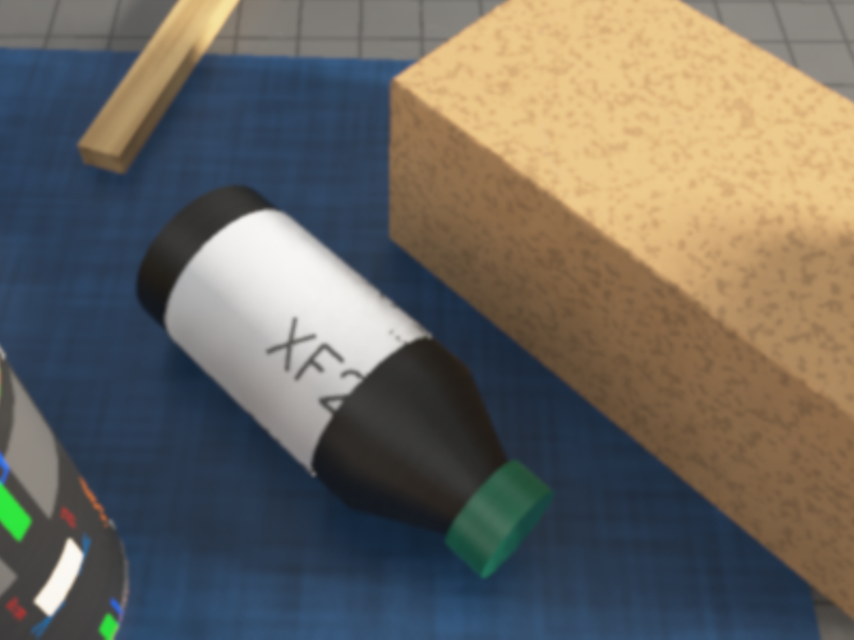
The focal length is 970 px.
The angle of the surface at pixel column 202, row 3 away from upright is 89 deg.
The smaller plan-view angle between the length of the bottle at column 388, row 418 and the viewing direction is 50 deg.
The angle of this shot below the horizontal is 58 deg.
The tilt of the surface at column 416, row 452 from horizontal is 35 deg.
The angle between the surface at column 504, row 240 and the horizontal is 90 deg.
